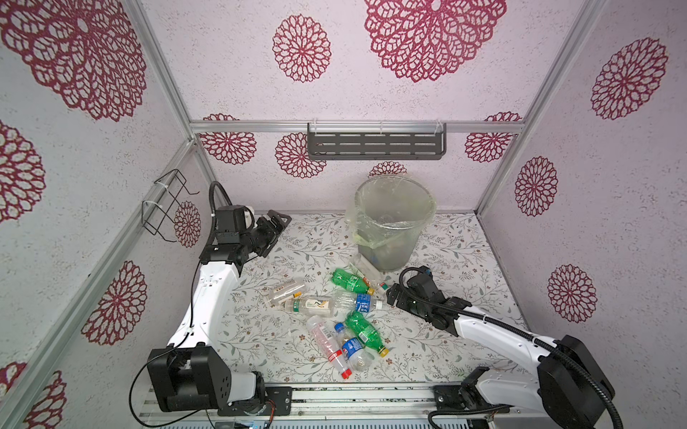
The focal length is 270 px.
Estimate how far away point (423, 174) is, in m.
1.14
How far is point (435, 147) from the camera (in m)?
0.96
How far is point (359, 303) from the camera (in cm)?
88.6
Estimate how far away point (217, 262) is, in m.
0.54
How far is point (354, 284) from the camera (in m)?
0.93
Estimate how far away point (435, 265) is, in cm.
105.4
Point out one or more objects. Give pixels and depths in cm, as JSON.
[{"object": "silver mesh waste bin", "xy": [392, 215], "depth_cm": 101.4}, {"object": "clear bottle red cap", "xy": [323, 333], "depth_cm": 82.7}, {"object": "green plastic bin liner", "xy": [384, 211], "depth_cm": 99.1}]
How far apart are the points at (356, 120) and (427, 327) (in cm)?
75.6
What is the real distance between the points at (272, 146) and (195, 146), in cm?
27.0
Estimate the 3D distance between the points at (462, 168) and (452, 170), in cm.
3.9
